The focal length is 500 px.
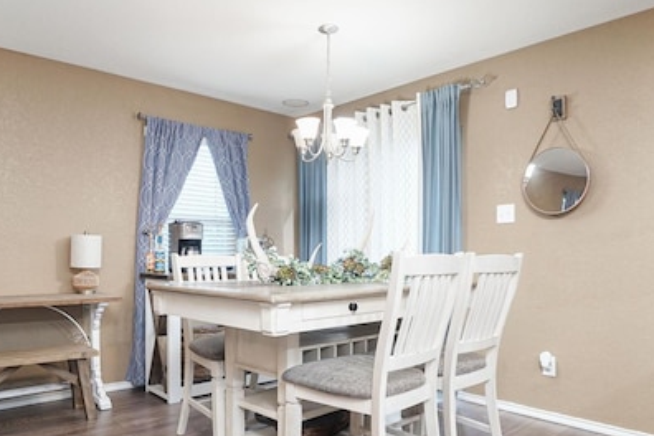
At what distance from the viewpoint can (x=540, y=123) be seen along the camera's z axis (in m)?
3.33

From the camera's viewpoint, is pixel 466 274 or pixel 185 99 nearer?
pixel 466 274

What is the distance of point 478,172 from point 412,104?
828mm

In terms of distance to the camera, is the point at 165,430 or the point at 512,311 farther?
the point at 512,311

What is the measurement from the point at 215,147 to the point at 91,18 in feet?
5.09

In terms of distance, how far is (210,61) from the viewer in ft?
12.3

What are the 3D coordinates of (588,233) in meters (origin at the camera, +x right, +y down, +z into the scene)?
(1.58, 0.11, 3.06)

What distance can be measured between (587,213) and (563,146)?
1.48 feet

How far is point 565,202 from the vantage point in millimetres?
3155

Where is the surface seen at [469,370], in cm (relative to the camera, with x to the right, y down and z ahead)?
(64, 69, 220)

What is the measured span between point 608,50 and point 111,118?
11.2ft

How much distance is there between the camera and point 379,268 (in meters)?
2.78

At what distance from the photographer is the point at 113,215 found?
12.7 ft

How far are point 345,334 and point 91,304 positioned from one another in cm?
192

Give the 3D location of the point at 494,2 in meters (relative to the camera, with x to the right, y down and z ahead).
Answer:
(0.92, -1.17, 2.91)

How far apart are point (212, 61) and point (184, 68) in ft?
0.88

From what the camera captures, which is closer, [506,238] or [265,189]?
[506,238]

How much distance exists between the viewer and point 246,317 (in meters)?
1.93

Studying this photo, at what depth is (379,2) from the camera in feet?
9.60

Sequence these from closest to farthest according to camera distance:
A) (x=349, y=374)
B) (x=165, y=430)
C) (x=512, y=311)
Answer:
(x=349, y=374)
(x=165, y=430)
(x=512, y=311)

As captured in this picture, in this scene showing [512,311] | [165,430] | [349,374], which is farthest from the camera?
[512,311]

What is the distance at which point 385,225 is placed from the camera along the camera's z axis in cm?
420

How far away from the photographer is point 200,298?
2186 millimetres
